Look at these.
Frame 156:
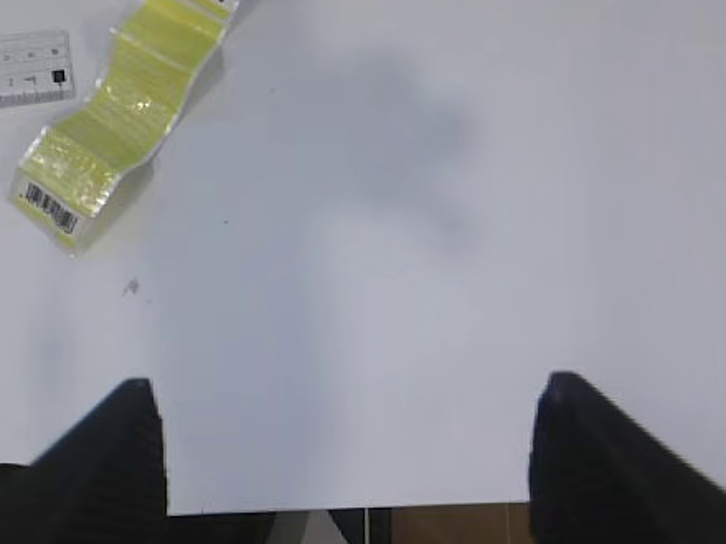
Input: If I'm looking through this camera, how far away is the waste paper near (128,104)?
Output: 13.6 in from the camera.
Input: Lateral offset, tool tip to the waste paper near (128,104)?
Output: Maybe 3.4 in to the left.
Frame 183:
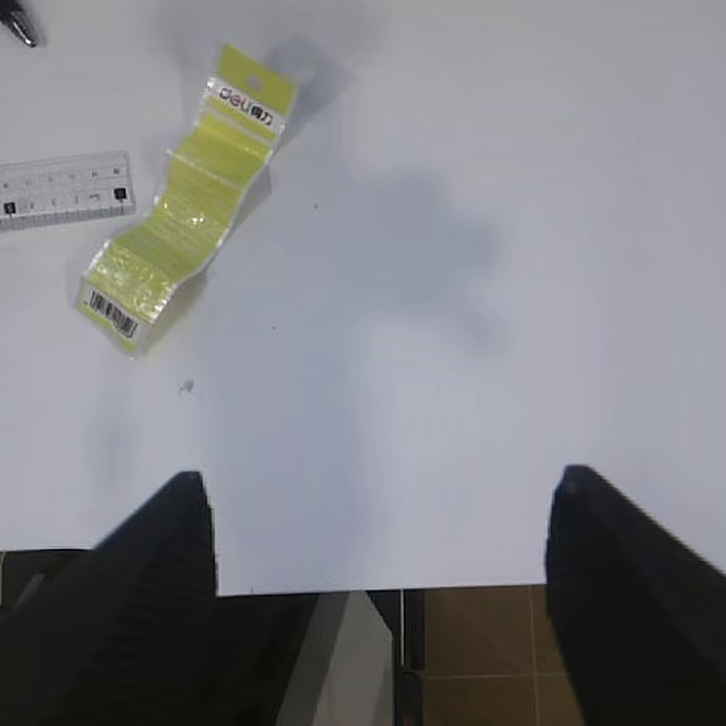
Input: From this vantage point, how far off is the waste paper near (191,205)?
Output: I'd estimate 13.5 in.
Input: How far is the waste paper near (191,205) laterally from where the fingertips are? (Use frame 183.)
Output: About 3.2 in to the left.
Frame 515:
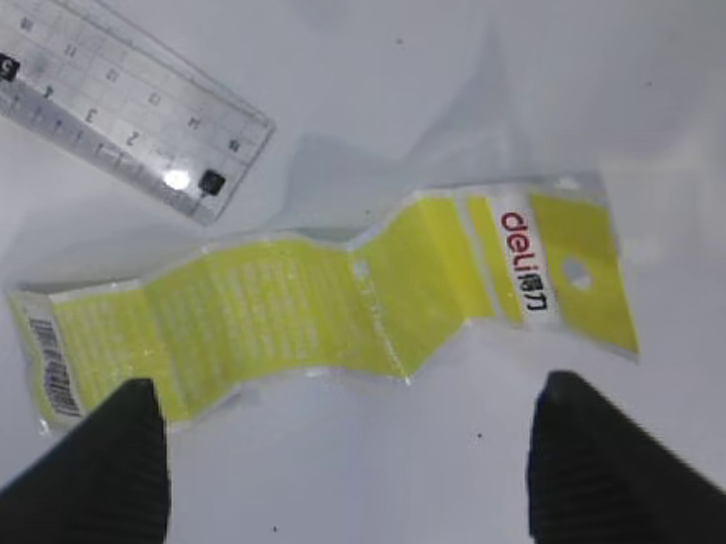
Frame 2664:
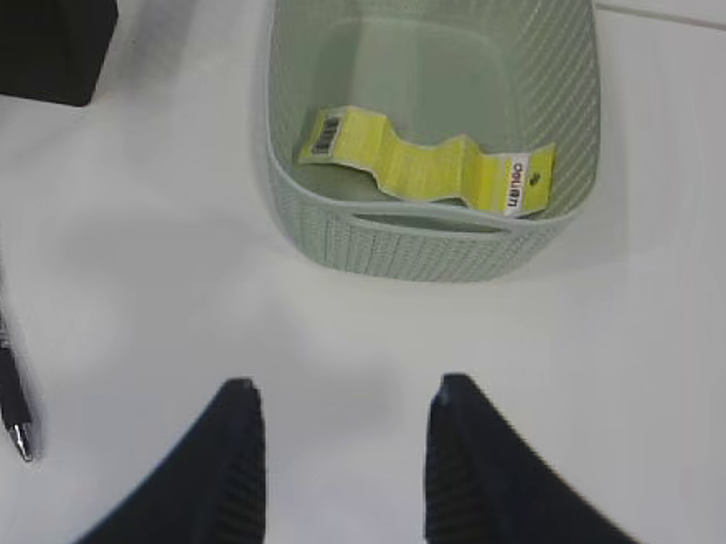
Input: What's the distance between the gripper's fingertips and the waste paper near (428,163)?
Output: Estimated at 13.2 in.
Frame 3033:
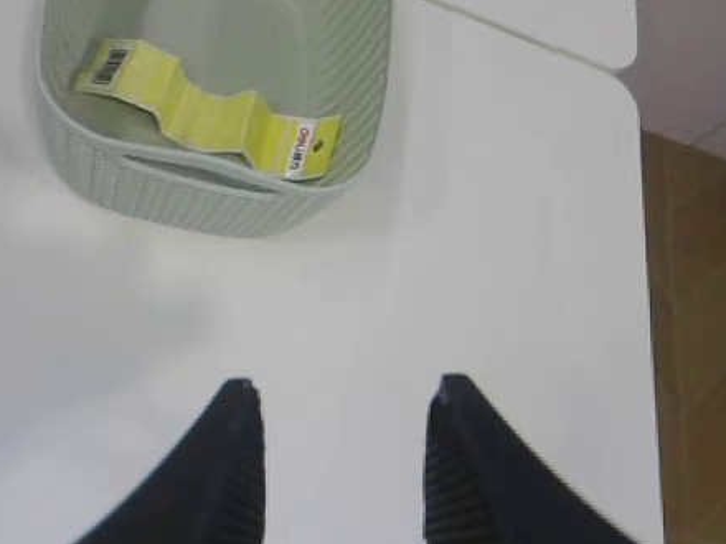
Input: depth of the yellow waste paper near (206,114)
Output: I'd estimate 17.2 in.
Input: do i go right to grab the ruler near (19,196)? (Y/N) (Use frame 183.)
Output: N
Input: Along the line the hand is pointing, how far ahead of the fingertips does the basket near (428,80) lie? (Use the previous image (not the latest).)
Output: 14.9 in ahead.
